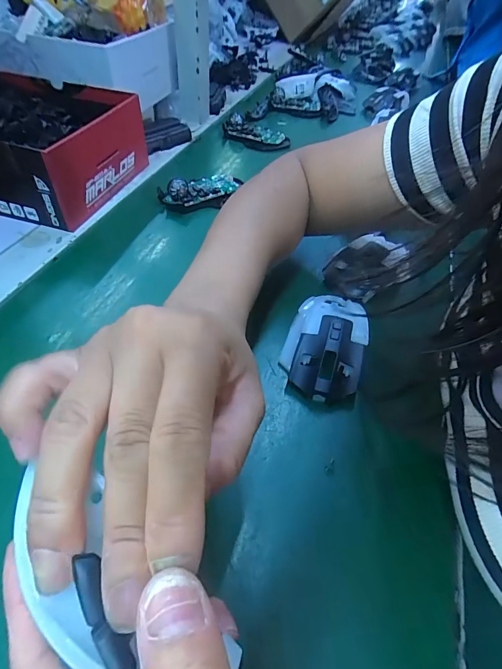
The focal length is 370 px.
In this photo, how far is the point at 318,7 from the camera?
1.04 metres

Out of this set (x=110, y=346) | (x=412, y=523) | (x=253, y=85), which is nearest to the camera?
(x=110, y=346)

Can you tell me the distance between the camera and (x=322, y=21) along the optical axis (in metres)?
0.94

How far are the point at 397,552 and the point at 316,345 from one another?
0.15 metres

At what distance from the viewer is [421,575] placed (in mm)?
233

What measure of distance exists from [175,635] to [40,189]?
421mm

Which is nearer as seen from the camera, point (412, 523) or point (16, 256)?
point (412, 523)

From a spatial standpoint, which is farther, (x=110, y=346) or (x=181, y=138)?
(x=181, y=138)

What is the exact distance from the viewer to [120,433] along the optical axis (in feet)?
0.38

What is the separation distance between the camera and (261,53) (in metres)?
0.91

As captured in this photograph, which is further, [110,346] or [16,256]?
[16,256]

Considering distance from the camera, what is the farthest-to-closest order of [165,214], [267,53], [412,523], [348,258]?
[267,53], [165,214], [348,258], [412,523]

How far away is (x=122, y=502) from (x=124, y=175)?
471 millimetres

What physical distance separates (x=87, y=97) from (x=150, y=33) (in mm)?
122

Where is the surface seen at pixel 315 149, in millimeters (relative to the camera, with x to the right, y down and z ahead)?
(56, -161, 322)

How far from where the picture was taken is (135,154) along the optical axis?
0.49 meters

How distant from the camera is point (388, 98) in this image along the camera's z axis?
67.8 centimetres

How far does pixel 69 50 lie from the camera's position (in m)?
0.48

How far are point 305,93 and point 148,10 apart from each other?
0.30m

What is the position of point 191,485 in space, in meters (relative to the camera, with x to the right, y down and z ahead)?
(-0.017, 0.043, 0.106)

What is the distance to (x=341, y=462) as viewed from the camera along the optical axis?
0.28m

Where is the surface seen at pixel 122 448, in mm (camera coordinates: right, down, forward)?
(-40, 35, 115)

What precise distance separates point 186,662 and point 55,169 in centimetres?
41.1
